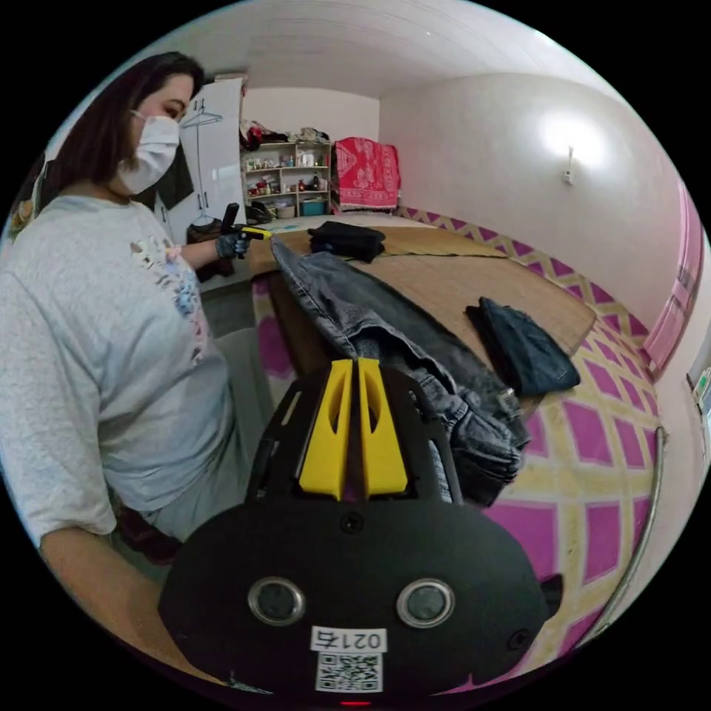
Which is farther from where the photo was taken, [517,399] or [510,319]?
[510,319]

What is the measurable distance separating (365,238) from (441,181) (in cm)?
183.2

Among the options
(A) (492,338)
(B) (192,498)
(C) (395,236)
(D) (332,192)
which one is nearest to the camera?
(B) (192,498)

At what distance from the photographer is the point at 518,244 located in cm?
128.0

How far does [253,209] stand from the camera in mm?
1753

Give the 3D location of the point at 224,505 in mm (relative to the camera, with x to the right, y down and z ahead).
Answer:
(-260, 281, 304)

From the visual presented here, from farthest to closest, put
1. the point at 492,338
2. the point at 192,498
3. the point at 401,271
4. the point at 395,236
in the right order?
the point at 395,236, the point at 401,271, the point at 492,338, the point at 192,498

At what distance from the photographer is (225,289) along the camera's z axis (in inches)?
87.87

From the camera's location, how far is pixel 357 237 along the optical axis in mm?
849

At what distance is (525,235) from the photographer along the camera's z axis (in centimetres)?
119.0

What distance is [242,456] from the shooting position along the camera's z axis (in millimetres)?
392

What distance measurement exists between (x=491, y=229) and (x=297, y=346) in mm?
2036

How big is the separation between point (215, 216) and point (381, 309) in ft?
7.60

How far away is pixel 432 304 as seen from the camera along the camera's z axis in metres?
0.60

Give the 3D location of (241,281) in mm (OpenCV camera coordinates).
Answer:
(-1443, -982, 2261)

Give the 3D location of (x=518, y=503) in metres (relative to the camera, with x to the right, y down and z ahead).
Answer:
(0.243, 0.215, 0.217)

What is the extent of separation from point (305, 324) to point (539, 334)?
2.105 feet

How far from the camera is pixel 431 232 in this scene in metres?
1.59

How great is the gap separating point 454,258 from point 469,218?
1.09 meters

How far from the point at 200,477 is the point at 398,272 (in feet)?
2.92

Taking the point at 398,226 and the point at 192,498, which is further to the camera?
the point at 398,226

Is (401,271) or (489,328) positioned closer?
(489,328)

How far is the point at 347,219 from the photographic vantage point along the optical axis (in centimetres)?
193.7
